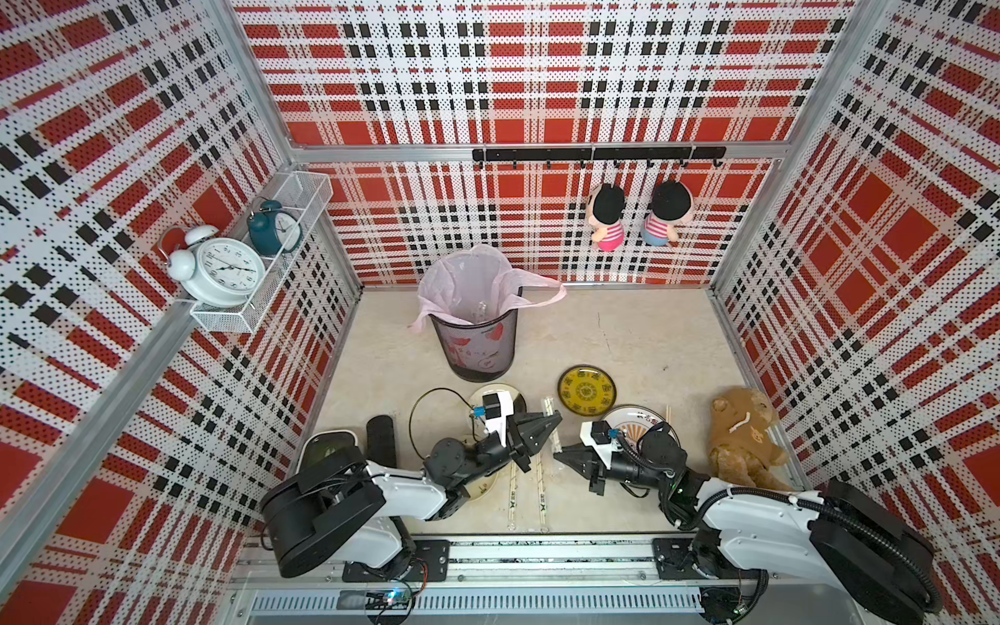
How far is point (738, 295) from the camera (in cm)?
117.0
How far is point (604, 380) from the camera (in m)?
1.00
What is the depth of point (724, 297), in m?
1.25
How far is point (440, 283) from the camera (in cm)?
92.5
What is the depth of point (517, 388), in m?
1.00
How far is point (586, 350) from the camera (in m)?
1.08
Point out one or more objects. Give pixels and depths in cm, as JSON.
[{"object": "pink plastic bin liner", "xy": [479, 284], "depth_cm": 96.4}, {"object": "black mesh trash bin", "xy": [477, 352], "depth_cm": 89.1}]
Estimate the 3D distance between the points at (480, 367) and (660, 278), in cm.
69.2
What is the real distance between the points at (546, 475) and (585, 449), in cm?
18.1
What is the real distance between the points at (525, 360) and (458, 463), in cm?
50.0
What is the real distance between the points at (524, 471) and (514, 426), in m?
0.08
